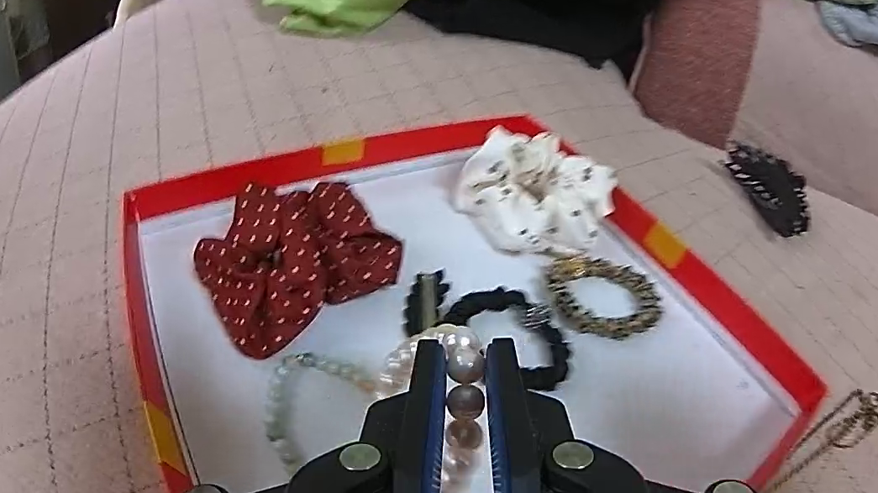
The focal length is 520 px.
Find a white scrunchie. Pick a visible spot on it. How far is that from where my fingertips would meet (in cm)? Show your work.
Where the fingertips would meet: pixel (465, 356), depth: about 13.1 cm
White scrunchie: pixel (533, 196), depth: about 28.2 cm
Forward = object depth - fingertip depth = 28.2 - 13.1 = 15.1 cm
Right of the fingertips: about 3.7 cm
Down from the fingertips: about -4.9 cm
Distance = sqrt(forward^2 + right^2 + down^2) = sqrt(15.1^2 + 3.7^2 + (-4.9)^2) = 16.3 cm
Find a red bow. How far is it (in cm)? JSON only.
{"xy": [295, 253], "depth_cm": 19.9}
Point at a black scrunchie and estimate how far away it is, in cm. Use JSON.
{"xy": [501, 298], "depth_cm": 24.1}
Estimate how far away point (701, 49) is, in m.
0.47
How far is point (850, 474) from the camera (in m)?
0.21
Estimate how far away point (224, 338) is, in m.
0.20
